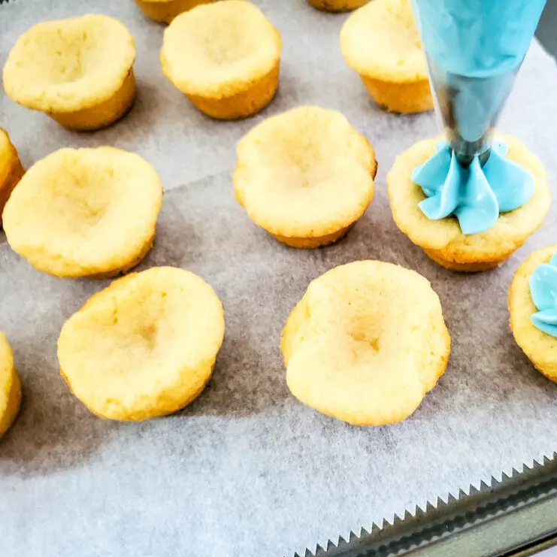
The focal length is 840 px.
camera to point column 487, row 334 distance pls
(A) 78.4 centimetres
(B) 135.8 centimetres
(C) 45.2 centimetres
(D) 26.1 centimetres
D
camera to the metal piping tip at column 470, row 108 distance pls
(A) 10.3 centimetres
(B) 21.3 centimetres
B
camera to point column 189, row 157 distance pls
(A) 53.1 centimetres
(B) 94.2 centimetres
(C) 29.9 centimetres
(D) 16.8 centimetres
C
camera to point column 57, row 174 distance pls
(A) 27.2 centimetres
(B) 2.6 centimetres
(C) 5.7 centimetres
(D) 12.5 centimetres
A
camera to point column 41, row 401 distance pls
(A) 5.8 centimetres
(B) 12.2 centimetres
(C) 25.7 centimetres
C
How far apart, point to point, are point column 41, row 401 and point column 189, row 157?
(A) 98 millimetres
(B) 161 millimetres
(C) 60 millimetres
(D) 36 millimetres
A
